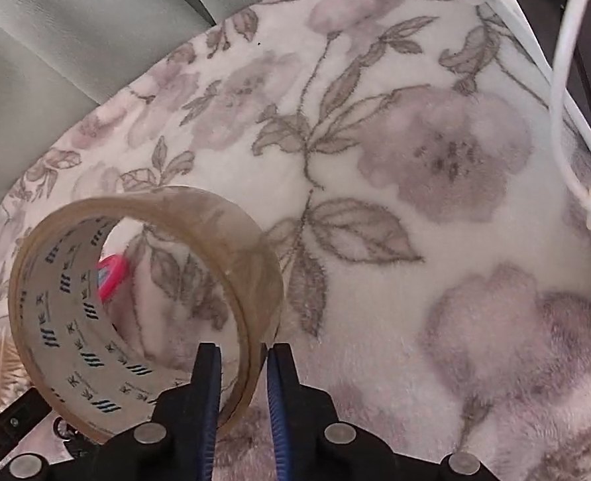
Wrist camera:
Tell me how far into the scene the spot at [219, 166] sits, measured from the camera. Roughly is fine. 20 centimeters.
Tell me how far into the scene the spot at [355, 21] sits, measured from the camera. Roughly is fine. 20 centimeters.
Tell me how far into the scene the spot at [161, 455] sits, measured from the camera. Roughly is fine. 7 centimeters.
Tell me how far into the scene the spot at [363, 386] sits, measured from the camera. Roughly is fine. 13 centimeters.
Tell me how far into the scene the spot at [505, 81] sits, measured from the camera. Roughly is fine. 14 centimeters.
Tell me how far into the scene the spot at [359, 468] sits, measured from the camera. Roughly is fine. 7 centimeters.
